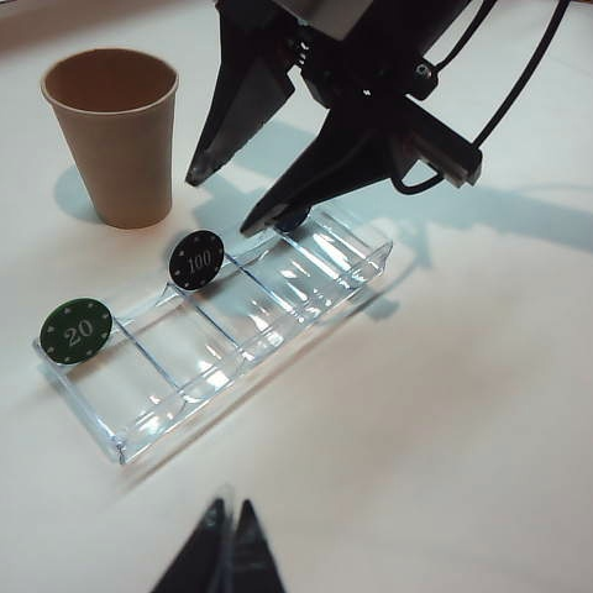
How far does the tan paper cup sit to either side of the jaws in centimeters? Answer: 10.6 left
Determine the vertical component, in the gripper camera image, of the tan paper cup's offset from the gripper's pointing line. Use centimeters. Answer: 1.6 up
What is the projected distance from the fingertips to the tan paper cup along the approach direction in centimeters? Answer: 31.3
